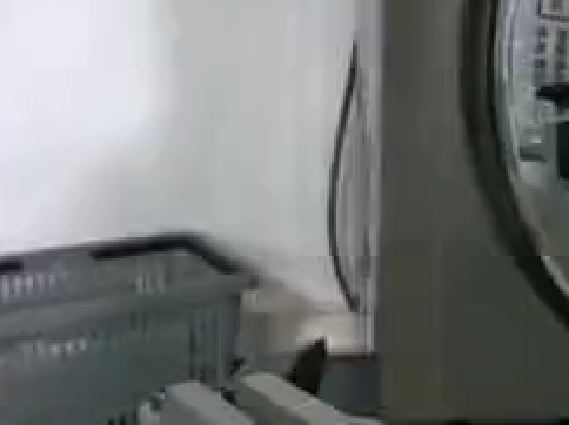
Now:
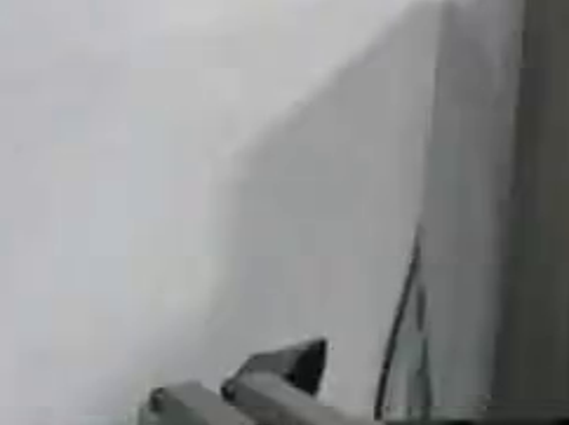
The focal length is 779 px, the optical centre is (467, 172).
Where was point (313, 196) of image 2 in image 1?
[247, 8]
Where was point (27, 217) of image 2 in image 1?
out of view
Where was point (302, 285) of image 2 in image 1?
[245, 97]
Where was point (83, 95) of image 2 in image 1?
out of view
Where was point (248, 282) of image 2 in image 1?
[191, 98]
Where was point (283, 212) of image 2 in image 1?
[218, 26]
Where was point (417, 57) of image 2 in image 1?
out of view
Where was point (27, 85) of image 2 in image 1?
out of view
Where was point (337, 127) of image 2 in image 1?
out of view
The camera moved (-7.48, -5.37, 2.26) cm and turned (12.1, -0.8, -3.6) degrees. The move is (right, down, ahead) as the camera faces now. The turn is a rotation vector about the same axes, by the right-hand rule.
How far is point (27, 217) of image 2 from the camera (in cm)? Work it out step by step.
Same point in image 1: out of view, so can't triangulate
Depth ≈ 112.3 cm
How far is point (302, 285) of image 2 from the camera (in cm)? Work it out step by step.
Same point in image 1: (245, 97)
Lens distortion: small
With the camera's turn undone = (245, 97) rotated by (-12.1, 0.8, 3.6) degrees = (257, 249)
Parallax in x = 257 - 302 = -45 px
Pixels from centre = 257 - 467 = -210 px
Depth = (focal length × move right - pixels from centre × move ahead) / parallax = (779 × (-7.48) - (-210) × 2.26) / (-45) = (-5826.92 - (-474.6)) / (-45) = -5352.32 / (-45) = 118.9 cm
